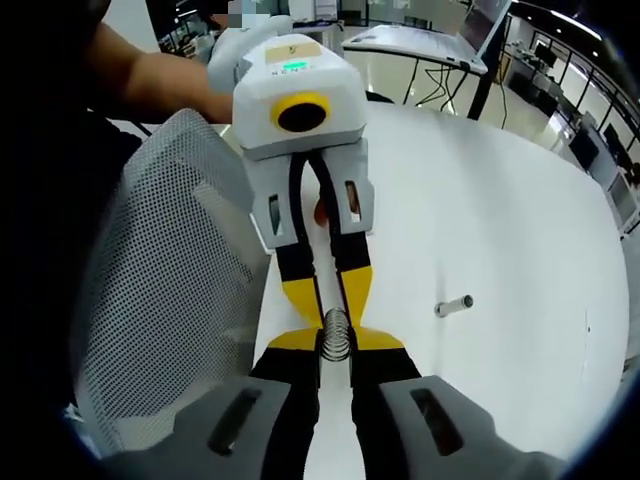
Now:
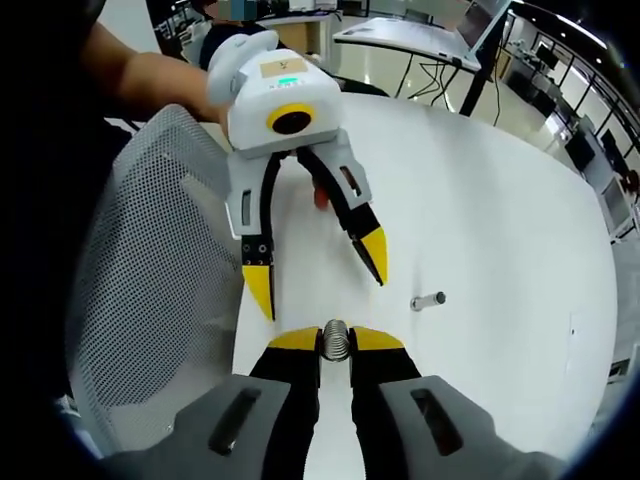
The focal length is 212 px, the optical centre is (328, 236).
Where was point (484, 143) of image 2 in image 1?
[494, 146]
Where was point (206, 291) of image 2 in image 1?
[222, 302]
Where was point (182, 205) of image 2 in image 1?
[196, 213]
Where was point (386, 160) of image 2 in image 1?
[401, 166]
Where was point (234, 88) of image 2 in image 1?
moved
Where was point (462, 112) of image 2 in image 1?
[470, 116]
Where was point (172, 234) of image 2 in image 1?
[187, 242]
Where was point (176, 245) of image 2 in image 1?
[191, 254]
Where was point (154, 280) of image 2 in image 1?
[167, 289]
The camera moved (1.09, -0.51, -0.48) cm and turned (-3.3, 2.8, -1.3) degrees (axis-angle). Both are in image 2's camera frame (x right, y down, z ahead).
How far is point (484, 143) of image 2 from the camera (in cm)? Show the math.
Same point in image 1: (494, 146)
Lens distortion: too large to triangulate
Depth by eye ≈ 32.4 cm
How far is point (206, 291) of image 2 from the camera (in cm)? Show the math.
Same point in image 1: (222, 302)
Lens distortion: too large to triangulate
Depth by eye ≈ 21.8 cm
